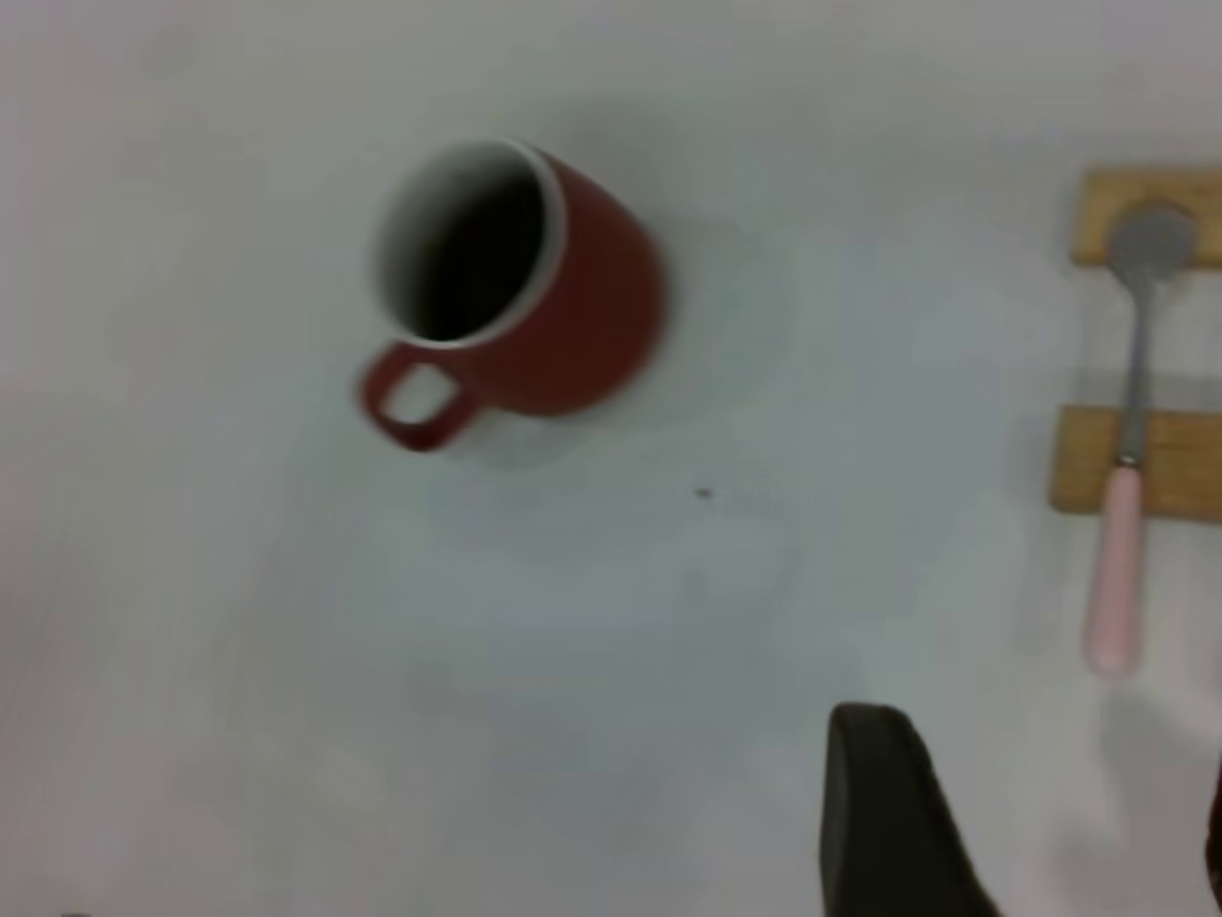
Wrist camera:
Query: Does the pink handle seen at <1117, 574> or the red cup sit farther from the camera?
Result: the red cup
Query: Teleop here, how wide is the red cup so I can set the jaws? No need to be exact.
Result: approx. 0.11 m
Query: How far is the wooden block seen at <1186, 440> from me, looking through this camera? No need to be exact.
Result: approx. 0.36 m
